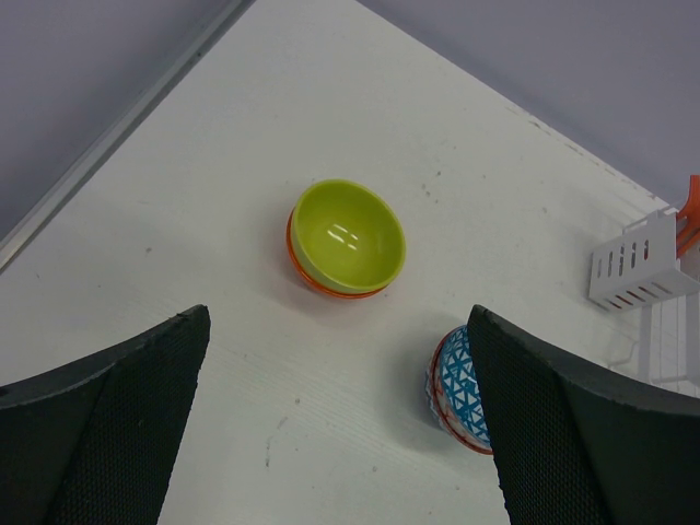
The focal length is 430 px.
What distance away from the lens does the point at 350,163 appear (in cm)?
49.7

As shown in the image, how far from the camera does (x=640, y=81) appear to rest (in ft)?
1.892

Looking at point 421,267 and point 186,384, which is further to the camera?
point 421,267

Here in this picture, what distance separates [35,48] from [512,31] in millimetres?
550

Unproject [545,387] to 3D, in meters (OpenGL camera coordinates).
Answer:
(0.038, -0.024, -0.084)

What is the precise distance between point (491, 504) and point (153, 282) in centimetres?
37.8

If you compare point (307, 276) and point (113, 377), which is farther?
point (307, 276)

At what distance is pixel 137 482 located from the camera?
0.105 metres

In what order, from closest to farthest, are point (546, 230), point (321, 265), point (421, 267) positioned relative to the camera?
point (321, 265), point (421, 267), point (546, 230)

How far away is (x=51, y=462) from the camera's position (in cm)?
7.8

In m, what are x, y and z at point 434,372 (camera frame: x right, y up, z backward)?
(0.067, -0.092, -0.368)

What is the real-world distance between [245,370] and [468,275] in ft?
0.887

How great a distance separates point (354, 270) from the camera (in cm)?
41.6

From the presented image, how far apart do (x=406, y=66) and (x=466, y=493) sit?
0.530 metres

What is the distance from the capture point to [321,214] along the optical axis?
41.3cm

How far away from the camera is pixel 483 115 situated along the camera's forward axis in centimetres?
60.7

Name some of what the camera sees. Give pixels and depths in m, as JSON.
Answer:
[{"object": "blue patterned bowl", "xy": [457, 388], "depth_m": 0.345}, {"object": "orange-red bowl", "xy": [338, 294], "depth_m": 0.376}, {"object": "lime-green bowl", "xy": [348, 234], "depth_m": 0.427}]

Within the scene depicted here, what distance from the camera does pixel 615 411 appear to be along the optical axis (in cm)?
6.1
